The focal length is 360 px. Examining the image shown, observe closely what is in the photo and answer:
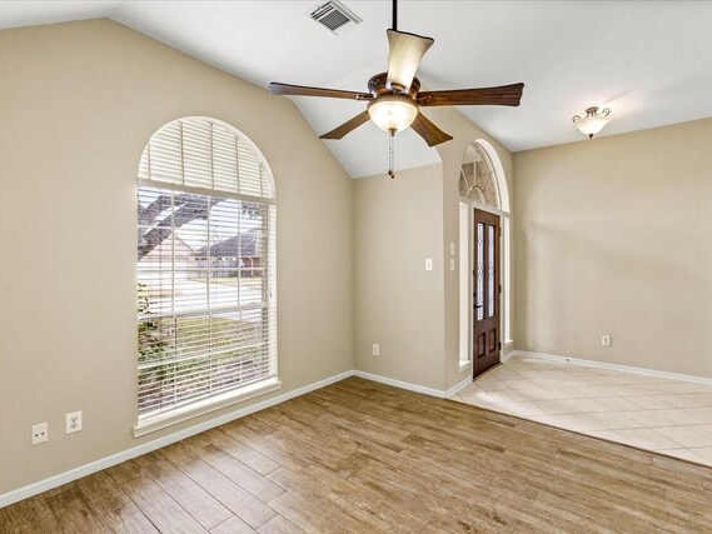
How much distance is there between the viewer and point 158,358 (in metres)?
2.80

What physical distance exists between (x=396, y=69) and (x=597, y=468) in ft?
9.08

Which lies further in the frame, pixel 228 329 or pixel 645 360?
pixel 645 360

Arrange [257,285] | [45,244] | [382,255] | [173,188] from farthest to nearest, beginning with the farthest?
[382,255], [257,285], [173,188], [45,244]

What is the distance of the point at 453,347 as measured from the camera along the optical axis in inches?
147

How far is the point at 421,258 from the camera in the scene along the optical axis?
12.4ft

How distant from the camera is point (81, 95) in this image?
2.41 m

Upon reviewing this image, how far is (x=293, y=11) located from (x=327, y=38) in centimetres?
34

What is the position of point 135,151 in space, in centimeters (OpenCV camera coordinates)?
(-157, -82, 264)

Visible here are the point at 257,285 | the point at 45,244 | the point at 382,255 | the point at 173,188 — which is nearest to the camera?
the point at 45,244

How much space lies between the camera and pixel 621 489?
6.86 feet

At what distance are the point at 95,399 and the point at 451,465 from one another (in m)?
2.43

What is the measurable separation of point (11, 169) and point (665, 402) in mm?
5467

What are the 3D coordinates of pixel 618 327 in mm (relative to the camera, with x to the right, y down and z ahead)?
(3302, 752, 4330)

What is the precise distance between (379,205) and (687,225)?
11.6ft

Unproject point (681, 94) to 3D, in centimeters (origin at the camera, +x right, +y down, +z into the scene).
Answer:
(307, -163, 323)

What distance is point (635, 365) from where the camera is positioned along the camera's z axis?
4.23 meters

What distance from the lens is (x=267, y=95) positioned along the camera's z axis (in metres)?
3.43

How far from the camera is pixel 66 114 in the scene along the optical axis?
7.74 feet

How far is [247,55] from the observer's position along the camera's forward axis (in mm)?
2862

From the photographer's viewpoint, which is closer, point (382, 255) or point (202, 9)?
point (202, 9)

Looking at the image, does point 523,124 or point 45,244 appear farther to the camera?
point 523,124

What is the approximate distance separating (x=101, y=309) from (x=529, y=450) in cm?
317
